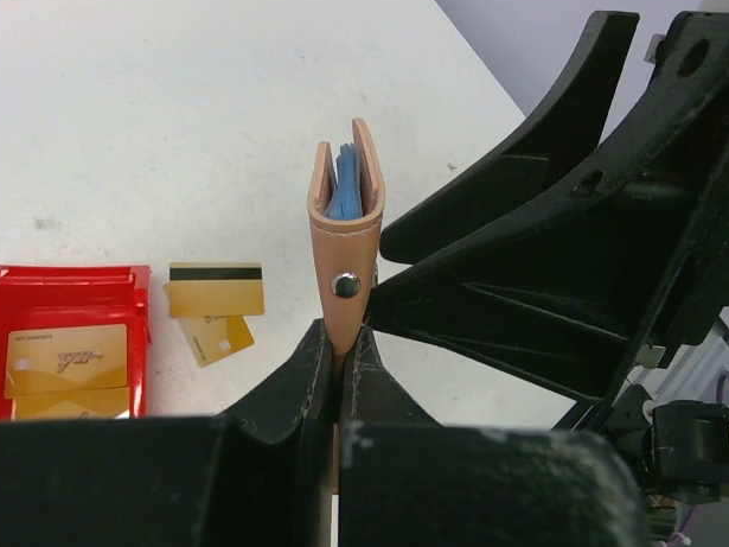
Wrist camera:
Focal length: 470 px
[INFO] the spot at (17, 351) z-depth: 14.2 inches
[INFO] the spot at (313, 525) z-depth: 2.7 inches
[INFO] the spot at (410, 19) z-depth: 27.0 inches
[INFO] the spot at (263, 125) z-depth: 20.7 inches
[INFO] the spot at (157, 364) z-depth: 15.6 inches
